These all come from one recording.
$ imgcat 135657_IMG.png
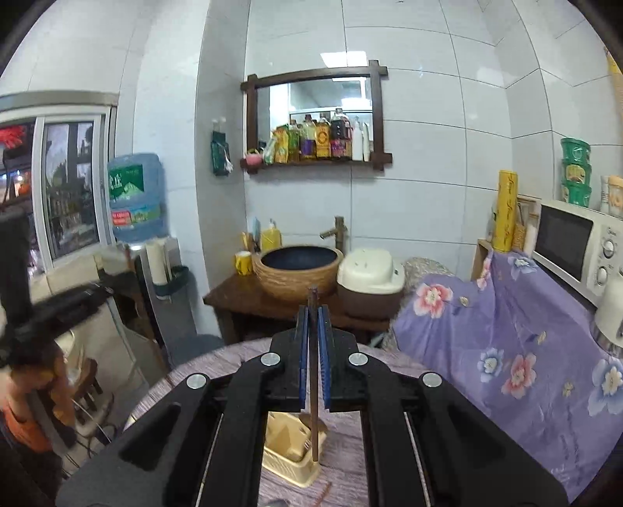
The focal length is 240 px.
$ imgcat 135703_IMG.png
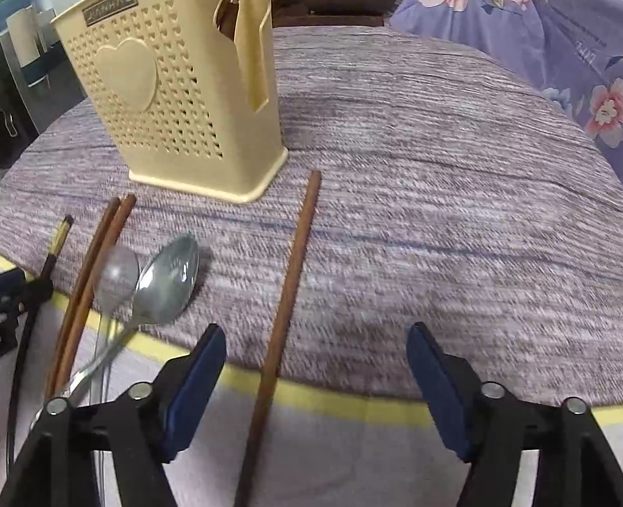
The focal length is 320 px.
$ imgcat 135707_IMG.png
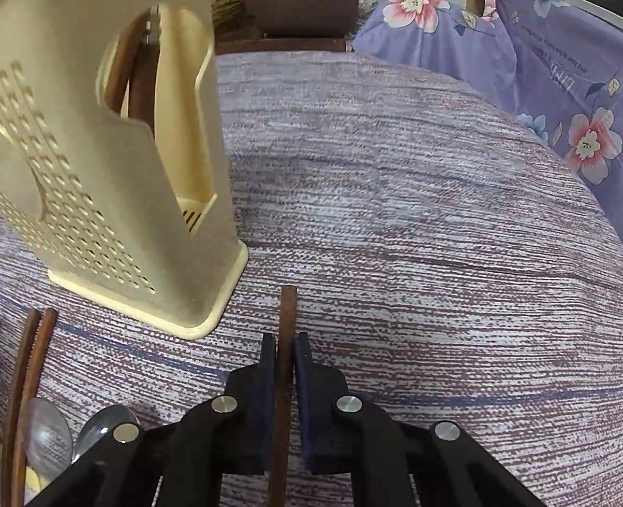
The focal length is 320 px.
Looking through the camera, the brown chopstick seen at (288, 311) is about 14 cm away.
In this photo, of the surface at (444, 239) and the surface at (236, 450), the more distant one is the surface at (444, 239).
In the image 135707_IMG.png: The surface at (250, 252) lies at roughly 17 cm from the camera.
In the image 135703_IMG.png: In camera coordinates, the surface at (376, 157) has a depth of 21 cm.
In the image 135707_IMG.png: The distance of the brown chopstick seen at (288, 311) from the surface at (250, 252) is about 5 cm.
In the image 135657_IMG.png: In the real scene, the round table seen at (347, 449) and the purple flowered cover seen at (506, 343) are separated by 69 cm, point to point.
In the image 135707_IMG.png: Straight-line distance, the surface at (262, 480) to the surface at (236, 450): 6 cm.
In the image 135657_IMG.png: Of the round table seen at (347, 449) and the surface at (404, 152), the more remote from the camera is the surface at (404, 152).
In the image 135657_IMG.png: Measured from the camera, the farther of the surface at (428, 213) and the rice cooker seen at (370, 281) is the surface at (428, 213).
